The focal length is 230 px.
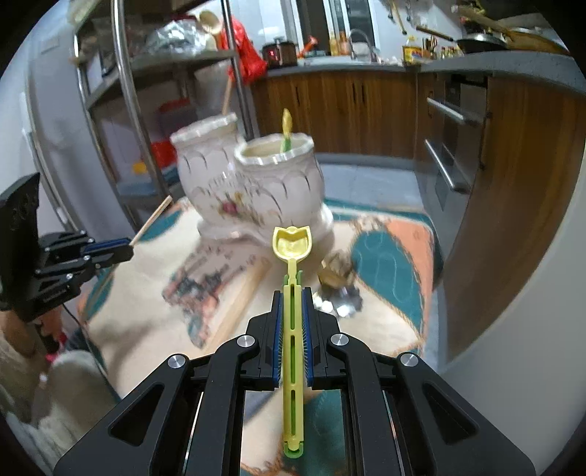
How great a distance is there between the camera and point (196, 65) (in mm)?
737

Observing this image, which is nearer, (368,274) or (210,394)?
(210,394)

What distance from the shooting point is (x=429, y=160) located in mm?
953

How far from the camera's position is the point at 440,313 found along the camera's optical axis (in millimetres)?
613

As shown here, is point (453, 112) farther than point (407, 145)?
No

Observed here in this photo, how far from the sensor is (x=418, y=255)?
0.227m

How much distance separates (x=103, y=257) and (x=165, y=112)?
914 mm

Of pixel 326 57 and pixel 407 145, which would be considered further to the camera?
pixel 326 57

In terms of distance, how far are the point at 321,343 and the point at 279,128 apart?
1.775 meters

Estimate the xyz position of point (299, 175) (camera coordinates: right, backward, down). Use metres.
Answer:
(0.005, -0.199, -0.061)

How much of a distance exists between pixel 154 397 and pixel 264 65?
167.6 centimetres

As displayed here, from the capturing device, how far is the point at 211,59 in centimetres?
63.9

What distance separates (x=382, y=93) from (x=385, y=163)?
53.6cm

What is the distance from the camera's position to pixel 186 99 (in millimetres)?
791

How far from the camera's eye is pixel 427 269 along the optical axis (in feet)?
0.717

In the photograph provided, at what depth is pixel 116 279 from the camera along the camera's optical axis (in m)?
0.264

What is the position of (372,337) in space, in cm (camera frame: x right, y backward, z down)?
(6.6, -16.9, 7.9)

